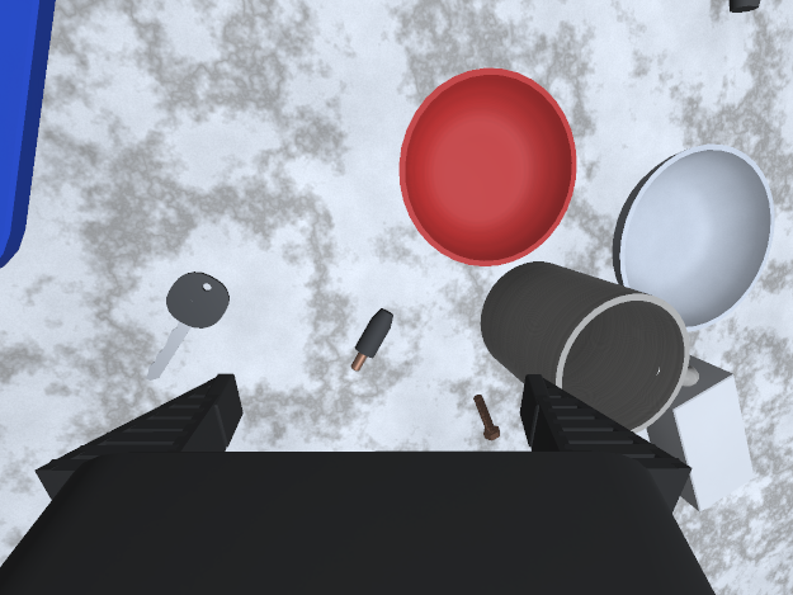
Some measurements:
Sideways distance, fingertips to the bolt at (x=486, y=419)?
A: right: 5 cm B: left: 5 cm
A

you're the gripper. is the plug at (x=372, y=338) less than 20 cm from your fingertips?
A: No B: Yes
B

The key at (x=190, y=312), relative to the gripper: left side or right side?
A: right B: left
B

How far to go forward till I'm level with the bolt at (x=486, y=419)?
A: 9 cm B: 2 cm C: 4 cm D: 6 cm
A

by how far is the bolt at (x=486, y=419) above or below the gripper axis in the wrist cam image
A: down: 10 cm B: up: 10 cm
A

